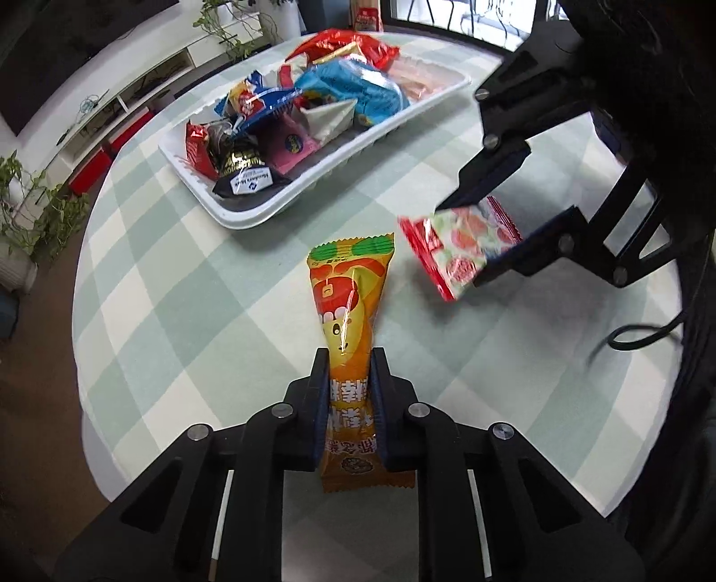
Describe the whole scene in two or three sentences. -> Two black robotic grippers are at work over a round table with a green and white checked covering, one holding a long orange and yellow snack packet and the other a small red and white packet. A white tray filled with colourful wrapped snacks sits toward the far side of the table. Green plants, a low white cabinet and a bright window can be seen in the background.
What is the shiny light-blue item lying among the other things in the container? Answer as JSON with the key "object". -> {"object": "snack packet"}
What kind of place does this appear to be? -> A room in a home
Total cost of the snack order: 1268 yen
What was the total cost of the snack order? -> 1268 yen
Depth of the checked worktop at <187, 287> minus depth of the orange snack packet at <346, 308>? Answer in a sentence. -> Along the optical axis, the checked worktop at <187, 287> is offset behind the orange snack packet at <346, 308> by 0.052 metres.
